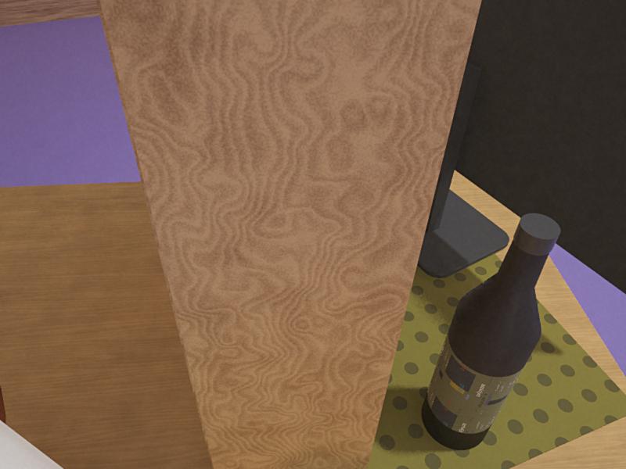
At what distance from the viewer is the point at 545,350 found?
0.67m

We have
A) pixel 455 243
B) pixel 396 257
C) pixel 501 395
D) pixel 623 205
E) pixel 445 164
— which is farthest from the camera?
pixel 455 243

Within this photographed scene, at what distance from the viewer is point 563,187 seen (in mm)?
599

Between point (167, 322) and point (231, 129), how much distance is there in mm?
486

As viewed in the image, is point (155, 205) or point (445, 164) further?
point (445, 164)

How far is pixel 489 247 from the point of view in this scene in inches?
31.22

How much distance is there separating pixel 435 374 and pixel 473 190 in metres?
0.47

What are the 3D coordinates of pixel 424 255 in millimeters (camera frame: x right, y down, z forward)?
(170, 32, 776)

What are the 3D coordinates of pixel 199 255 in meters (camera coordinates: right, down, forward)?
(-0.070, 0.013, 0.314)

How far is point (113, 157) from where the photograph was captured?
6.970ft

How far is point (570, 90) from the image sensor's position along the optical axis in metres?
0.55

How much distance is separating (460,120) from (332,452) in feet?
1.46

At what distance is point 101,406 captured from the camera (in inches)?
23.29

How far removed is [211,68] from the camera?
0.23 metres

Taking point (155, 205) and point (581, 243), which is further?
point (581, 243)

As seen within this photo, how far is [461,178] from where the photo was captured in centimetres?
94.5

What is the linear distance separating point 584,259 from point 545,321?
0.13 metres

